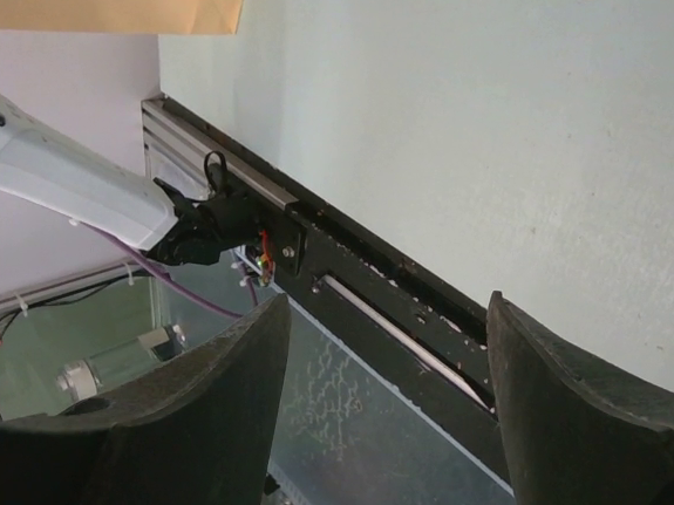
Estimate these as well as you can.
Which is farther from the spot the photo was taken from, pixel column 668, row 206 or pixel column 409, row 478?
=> pixel column 409, row 478
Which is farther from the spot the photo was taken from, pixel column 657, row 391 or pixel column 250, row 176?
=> pixel column 250, row 176
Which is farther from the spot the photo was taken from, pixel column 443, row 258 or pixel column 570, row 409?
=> pixel column 443, row 258
